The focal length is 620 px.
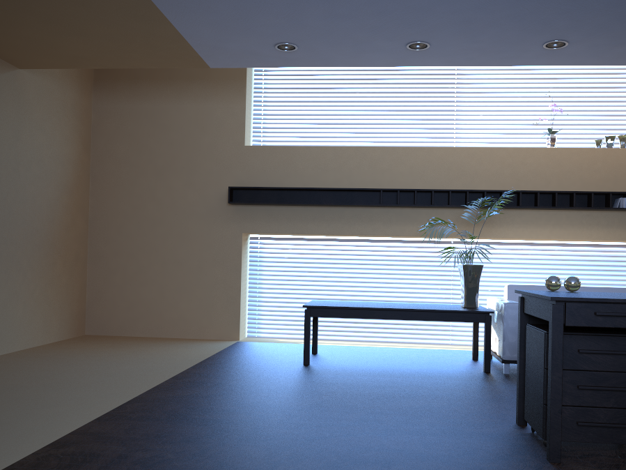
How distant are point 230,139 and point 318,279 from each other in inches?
86.0

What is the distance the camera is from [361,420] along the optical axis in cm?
408

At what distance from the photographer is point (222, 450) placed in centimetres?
335

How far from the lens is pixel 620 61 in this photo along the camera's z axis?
588cm

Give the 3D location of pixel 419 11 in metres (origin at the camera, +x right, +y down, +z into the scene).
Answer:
(0.84, -1.75, 4.88)

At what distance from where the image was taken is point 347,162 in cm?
795

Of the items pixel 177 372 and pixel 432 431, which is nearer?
pixel 432 431

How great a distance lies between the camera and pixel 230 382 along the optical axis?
17.2ft

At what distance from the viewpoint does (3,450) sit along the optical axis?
3.28 meters

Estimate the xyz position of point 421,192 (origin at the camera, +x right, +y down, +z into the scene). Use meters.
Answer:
(1.37, -0.54, 7.78)

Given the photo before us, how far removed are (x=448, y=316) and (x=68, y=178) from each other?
492cm

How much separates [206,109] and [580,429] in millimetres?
6197

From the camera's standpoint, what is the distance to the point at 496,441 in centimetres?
365

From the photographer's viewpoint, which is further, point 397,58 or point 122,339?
point 122,339

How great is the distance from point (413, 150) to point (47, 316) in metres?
4.88

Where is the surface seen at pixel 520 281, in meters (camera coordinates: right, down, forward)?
(2.70, 0.60, 7.98)

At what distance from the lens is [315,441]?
356 centimetres

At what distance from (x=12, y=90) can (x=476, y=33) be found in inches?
186

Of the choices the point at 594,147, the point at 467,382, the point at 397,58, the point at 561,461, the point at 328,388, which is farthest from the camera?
the point at 594,147

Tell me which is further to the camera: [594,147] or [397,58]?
[594,147]

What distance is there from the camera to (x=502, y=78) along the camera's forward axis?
26.6ft

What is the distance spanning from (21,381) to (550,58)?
5.53 m

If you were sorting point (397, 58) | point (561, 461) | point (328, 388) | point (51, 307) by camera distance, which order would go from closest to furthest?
point (561, 461)
point (328, 388)
point (397, 58)
point (51, 307)
